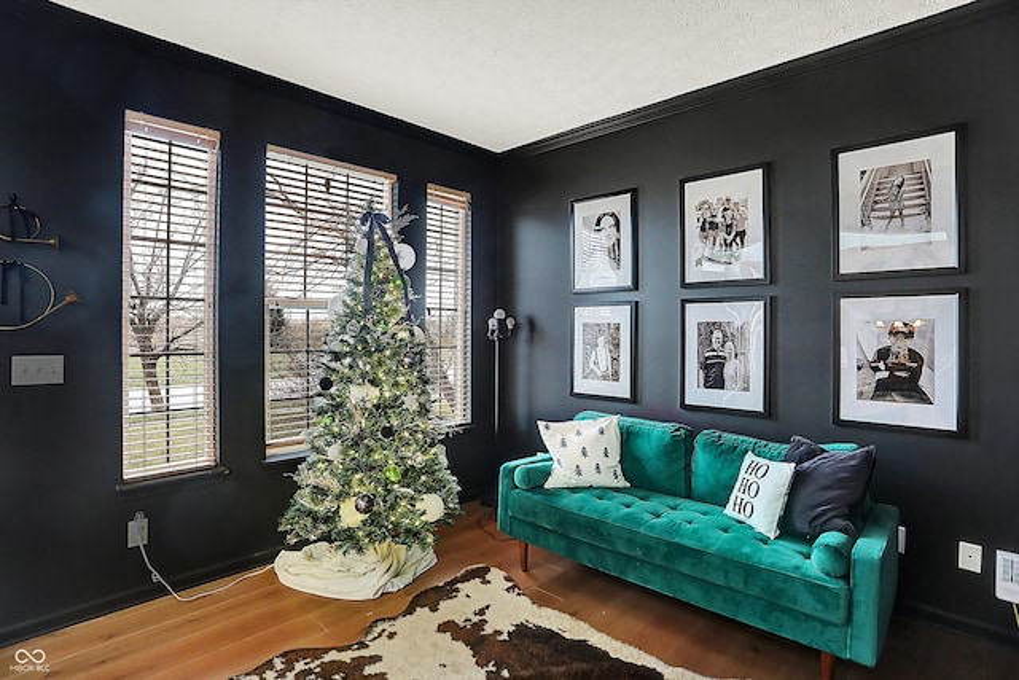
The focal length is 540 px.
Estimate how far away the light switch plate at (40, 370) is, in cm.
247.9
